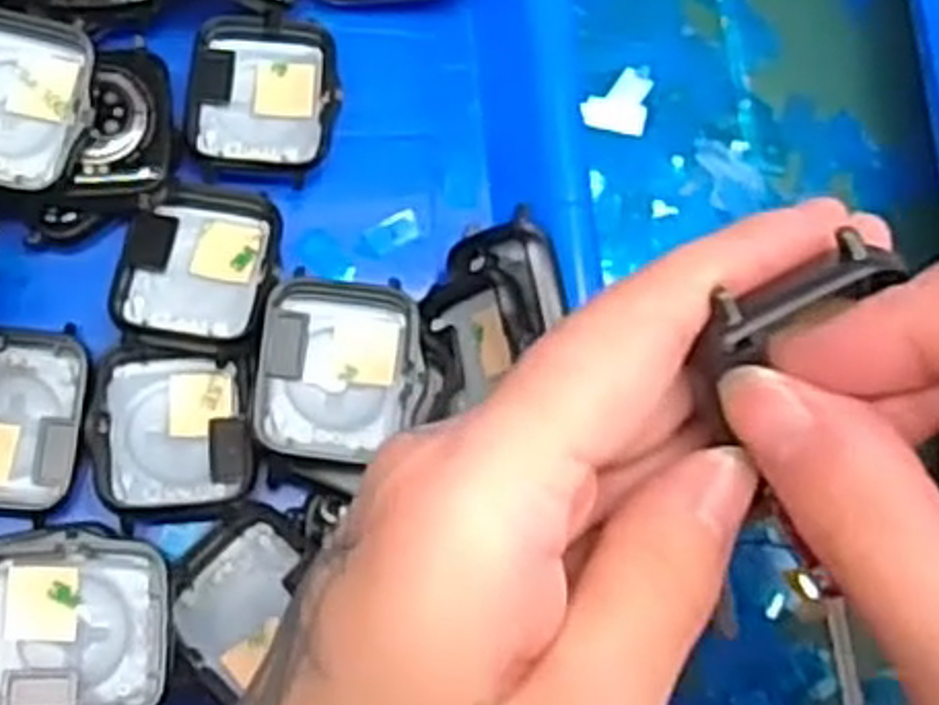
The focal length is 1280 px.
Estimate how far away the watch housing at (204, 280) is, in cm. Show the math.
Endpoints: (116, 269), (273, 268)
Real size: about 3.9 cm
Apparent size = sqrt((273 - 116)^2 + (269 - 268)^2) = 157 px
Depth = focal length * real size / apparent size = 1280 * 3.9 / 157 = 31.8 cm
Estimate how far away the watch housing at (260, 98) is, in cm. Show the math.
Endpoints: (258, 20), (258, 175)
Real size: about 4.0 cm
Apparent size = 175 - 20 = 155 px
Depth = focal length * real size / apparent size = 1280 * 4.0 / 155 = 33.0 cm
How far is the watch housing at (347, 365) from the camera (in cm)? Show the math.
Endpoints: (336, 282), (336, 468)
Real size: about 4.5 cm
Apparent size = 468 - 282 = 186 px
Depth = focal length * real size / apparent size = 1280 * 4.5 / 186 = 31.0 cm
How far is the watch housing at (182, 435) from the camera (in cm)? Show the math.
Endpoints: (171, 353), (171, 522)
Real size: about 4.0 cm
Apparent size = 522 - 353 = 169 px
Depth = focal length * real size / apparent size = 1280 * 4.0 / 169 = 30.3 cm
